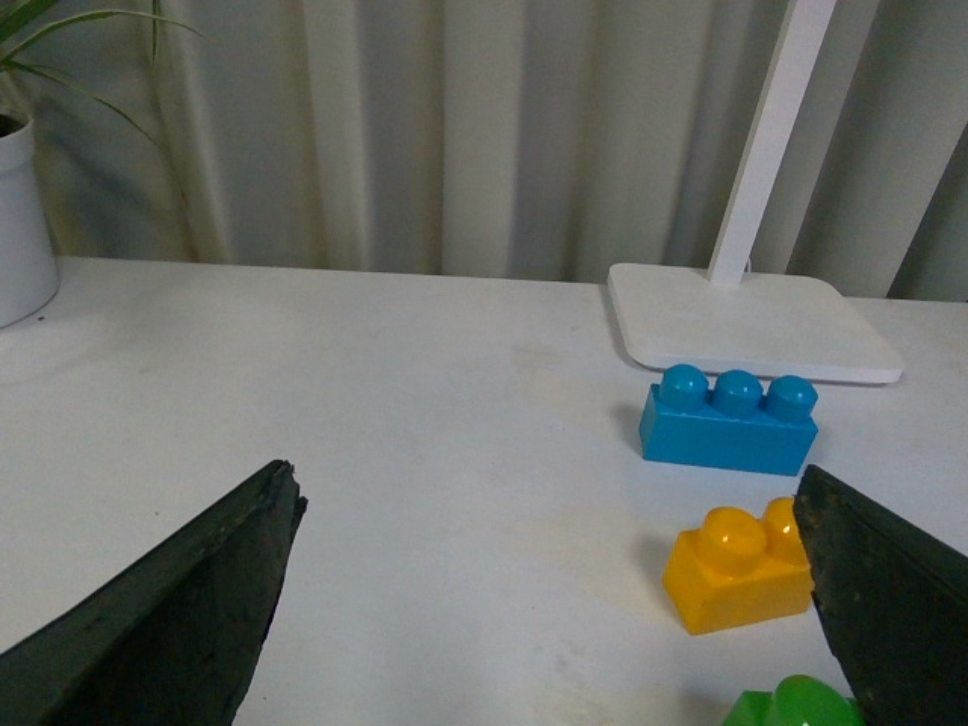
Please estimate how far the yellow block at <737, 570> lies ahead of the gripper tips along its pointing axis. 99mm in the pointing direction.
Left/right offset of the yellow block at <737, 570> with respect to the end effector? 97mm right, approximately.
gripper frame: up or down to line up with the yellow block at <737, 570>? Move the gripper down.
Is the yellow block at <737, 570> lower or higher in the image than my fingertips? The yellow block at <737, 570> is lower in the image.
